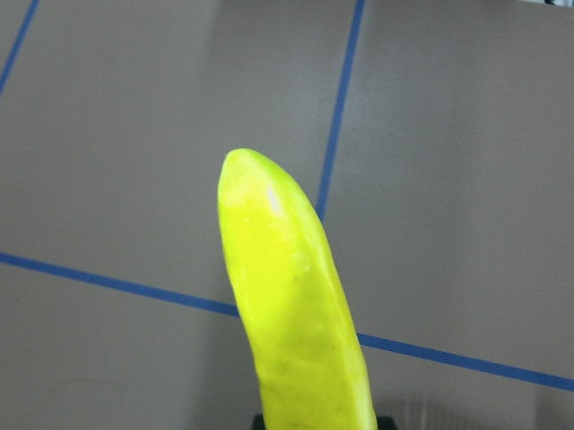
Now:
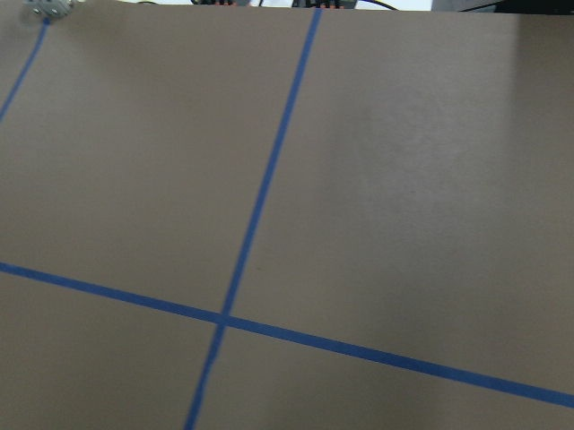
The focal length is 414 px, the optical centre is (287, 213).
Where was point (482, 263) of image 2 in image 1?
[160, 192]
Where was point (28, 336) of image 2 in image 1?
out of view
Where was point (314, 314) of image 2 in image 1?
[15, 236]
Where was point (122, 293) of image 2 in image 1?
out of view
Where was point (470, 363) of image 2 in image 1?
[133, 274]
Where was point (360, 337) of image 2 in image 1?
[50, 255]
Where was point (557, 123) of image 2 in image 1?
[247, 71]
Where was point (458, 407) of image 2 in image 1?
[117, 309]
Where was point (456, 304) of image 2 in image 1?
[132, 226]
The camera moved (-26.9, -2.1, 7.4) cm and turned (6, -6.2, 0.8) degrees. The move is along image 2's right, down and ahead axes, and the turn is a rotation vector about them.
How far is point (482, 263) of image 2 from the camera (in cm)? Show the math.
Same point in image 1: (160, 192)
Lens distortion: small
Corrected for the turn = (160, 192) rotated by (-6, 6.2, -0.8) degrees = (208, 237)
Shift in x = 208 − 482 = -274 px
Pixels from centre = 208 − 287 = -79 px
Depth = (focal length × move right − pixels from centre × move ahead) ÷ shift = (414 × (-26.9) − (-79) × 7.4) ÷ (-274) = (-11136.6 − (-584.6)) ÷ (-274) = -10552 ÷ (-274) = 38.5 cm
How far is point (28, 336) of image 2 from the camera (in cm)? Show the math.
Same point in image 1: out of view, so can't triangulate
Estimated depth ≈ 44.2 cm
